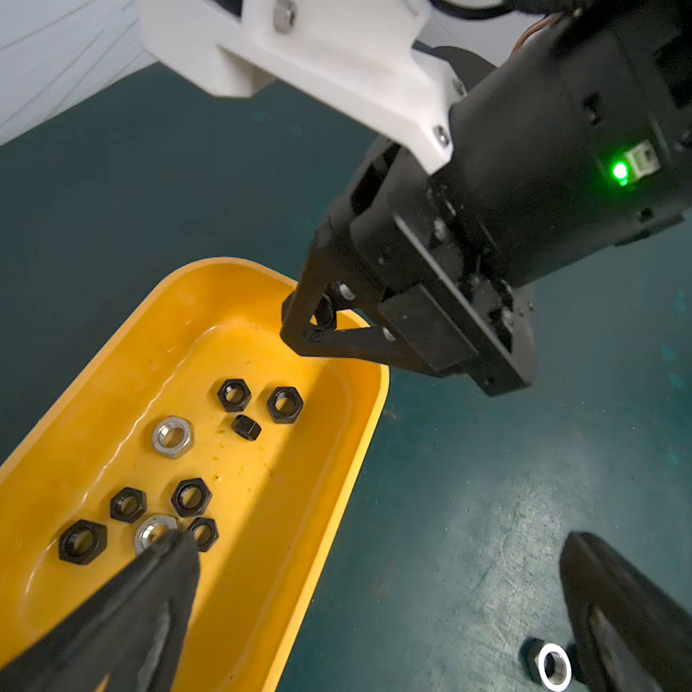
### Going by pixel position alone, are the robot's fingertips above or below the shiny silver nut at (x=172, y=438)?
below

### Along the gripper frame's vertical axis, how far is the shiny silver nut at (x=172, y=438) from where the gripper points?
down by 0.093 metres

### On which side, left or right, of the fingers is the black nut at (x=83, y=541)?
left

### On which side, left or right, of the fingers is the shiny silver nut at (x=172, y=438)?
left

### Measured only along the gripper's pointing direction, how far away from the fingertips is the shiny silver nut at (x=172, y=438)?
0.147 metres

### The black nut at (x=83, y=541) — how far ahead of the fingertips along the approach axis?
0.093 metres

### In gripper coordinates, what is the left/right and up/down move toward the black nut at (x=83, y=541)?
left by 0.177 metres, down by 0.121 metres

